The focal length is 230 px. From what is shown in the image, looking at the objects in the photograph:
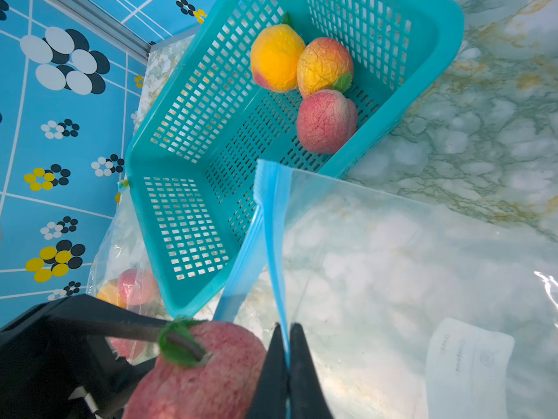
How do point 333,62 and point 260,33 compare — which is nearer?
point 333,62

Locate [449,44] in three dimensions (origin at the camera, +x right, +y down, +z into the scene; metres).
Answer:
(0.111, -0.100, 0.150)

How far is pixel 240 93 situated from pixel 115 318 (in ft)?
1.071

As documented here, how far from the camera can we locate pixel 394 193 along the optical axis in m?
0.251

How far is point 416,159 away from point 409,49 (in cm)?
9.8

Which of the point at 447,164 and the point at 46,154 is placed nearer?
the point at 447,164

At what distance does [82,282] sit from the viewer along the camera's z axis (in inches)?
23.10

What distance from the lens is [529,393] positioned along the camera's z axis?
0.183 metres

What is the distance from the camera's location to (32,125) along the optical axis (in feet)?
1.545

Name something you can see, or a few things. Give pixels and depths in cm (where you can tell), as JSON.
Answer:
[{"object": "marble worktop", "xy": [510, 127], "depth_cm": 20.9}, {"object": "teal basket", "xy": [184, 203], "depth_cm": 35.8}, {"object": "clear zip-top bag", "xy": [401, 261]}]

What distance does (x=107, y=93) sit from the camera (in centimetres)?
55.9

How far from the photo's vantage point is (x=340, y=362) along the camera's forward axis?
10.07 inches

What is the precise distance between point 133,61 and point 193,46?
1.358 ft

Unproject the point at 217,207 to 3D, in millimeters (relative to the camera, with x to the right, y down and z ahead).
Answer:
(-99, -3, 382)

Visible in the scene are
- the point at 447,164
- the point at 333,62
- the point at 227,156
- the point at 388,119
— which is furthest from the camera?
the point at 227,156

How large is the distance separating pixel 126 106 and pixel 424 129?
67.0 centimetres

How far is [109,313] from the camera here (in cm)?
12.8

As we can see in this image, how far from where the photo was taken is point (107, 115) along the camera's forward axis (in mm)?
569
